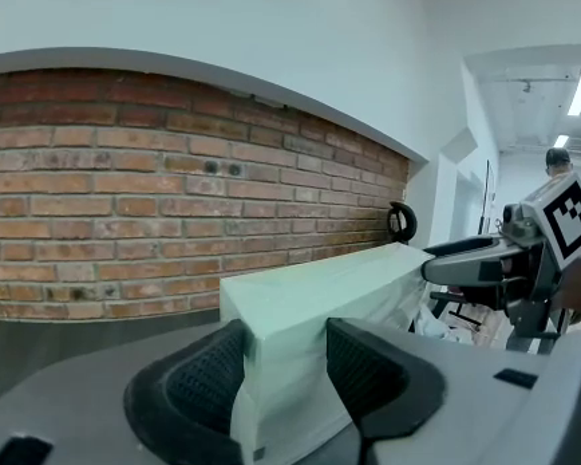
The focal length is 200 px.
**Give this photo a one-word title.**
Gripping

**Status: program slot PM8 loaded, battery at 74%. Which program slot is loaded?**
Program slot PM8 is loaded.

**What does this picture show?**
A gripper with black fingers holds a pale, block-shaped object in front of a brick wall, with another robotic gripper and a person off to the right.

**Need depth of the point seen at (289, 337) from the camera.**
~0.095 metres

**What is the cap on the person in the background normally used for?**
A cap is worn on the head, often to keep the sun out of the eyes.

